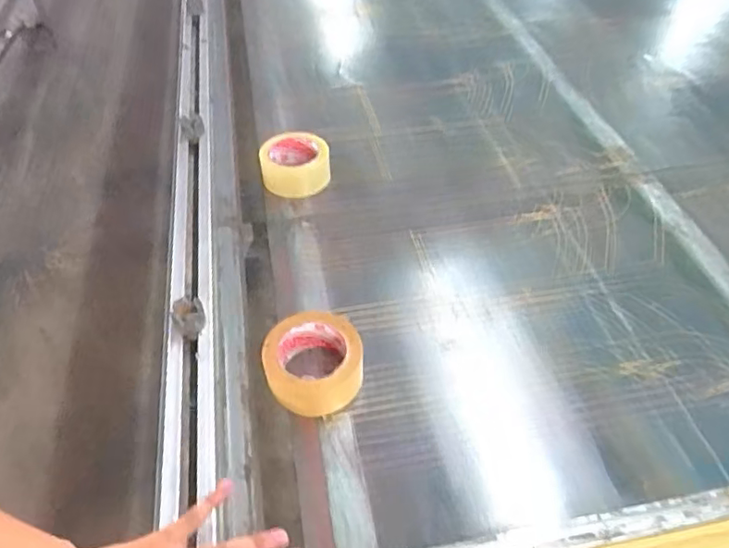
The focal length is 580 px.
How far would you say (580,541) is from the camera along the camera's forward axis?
50.9 centimetres

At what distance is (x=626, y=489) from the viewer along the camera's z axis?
0.575m

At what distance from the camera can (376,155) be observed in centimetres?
92.5

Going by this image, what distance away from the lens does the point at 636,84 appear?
1.048 metres

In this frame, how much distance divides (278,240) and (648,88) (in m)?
0.713

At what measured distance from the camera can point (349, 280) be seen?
758 millimetres

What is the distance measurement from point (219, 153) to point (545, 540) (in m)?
0.775

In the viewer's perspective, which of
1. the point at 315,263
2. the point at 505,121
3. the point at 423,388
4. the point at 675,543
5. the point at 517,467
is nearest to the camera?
the point at 675,543

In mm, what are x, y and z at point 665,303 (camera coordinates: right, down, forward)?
(367, 35, 706)

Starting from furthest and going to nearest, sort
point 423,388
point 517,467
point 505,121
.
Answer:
point 505,121
point 423,388
point 517,467

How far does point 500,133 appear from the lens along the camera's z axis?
93.2 centimetres

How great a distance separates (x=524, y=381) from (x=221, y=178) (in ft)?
2.027

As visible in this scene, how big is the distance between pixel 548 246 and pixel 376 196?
0.263 meters

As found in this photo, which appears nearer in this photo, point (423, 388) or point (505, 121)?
point (423, 388)

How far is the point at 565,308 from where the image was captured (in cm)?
71.1

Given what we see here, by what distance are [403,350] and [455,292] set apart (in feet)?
0.364

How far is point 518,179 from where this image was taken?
0.879 metres

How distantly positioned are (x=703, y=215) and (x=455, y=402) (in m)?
0.465

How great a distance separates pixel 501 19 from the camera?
46.84 inches

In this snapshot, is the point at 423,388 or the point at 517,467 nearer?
the point at 517,467

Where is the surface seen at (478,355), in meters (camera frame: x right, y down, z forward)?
(0.134, 0.096, 0.679)

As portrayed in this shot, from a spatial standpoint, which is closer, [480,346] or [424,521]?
[424,521]

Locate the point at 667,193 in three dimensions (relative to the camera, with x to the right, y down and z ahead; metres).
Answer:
(0.441, -0.118, 0.843)
